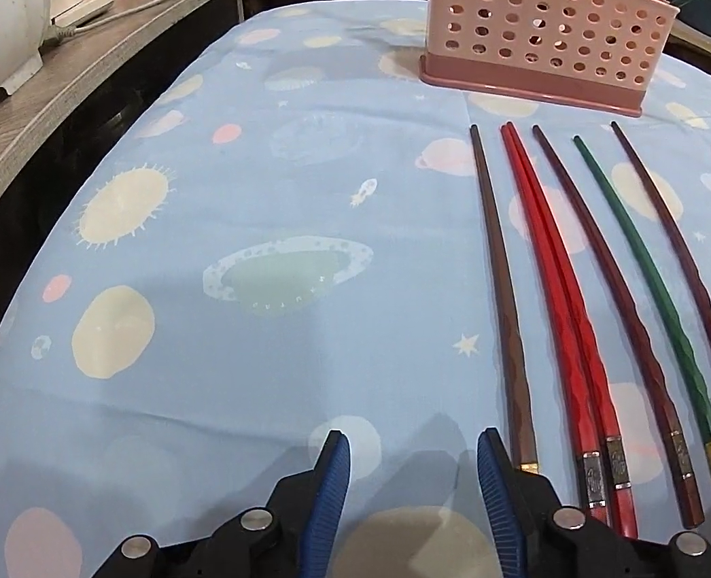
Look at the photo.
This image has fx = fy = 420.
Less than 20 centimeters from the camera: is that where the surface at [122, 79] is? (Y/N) N
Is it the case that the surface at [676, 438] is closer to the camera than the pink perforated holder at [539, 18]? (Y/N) Y
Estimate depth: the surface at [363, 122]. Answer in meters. The depth is 0.246 meters.
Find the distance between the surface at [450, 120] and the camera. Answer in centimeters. It's 24.6 centimeters away.
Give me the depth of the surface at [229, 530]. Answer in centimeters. Roughly 7.1 centimeters from the viewpoint.
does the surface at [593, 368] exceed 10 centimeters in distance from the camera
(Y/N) Y
